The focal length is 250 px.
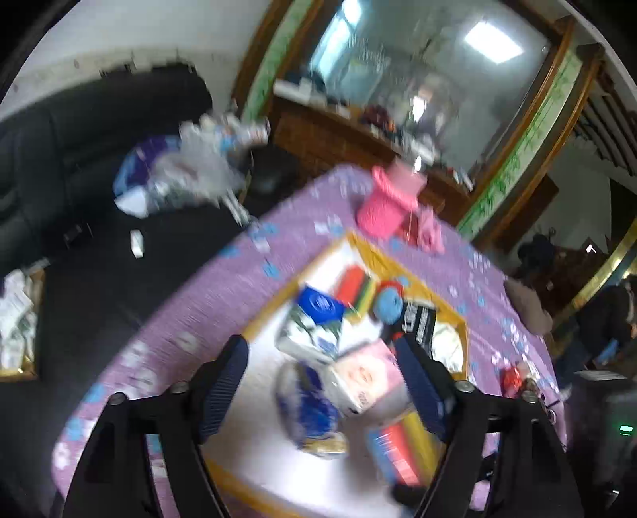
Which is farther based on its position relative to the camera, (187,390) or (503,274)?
(503,274)

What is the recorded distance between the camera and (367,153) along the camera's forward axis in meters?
1.07

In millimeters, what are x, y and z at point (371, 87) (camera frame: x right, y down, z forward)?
(266, -1001, 1036)

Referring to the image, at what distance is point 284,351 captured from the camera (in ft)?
0.69

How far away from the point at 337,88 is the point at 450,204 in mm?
884

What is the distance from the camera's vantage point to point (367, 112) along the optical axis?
40.82 inches

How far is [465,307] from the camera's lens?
1.372 ft

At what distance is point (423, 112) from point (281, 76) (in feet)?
2.52

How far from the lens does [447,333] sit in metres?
0.27

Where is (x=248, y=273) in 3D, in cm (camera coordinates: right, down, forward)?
(-7.8, 0.1, 25.5)

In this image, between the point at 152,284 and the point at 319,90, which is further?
the point at 319,90

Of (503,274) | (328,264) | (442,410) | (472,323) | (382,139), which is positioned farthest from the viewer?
(382,139)

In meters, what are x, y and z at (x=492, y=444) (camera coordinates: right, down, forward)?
(0.226, 0.228, 0.208)

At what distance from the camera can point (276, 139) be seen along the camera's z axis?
116.9 centimetres

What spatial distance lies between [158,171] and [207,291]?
704 millimetres

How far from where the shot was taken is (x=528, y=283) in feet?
8.27

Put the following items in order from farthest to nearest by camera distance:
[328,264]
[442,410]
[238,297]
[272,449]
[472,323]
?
[472,323]
[328,264]
[238,297]
[272,449]
[442,410]

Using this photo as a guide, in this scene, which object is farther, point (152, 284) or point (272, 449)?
point (152, 284)

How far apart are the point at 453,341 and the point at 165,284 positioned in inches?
24.81

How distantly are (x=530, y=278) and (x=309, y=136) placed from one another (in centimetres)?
330.9

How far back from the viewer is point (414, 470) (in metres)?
0.12

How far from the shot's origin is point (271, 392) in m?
0.18

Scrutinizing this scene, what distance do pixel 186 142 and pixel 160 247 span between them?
361mm
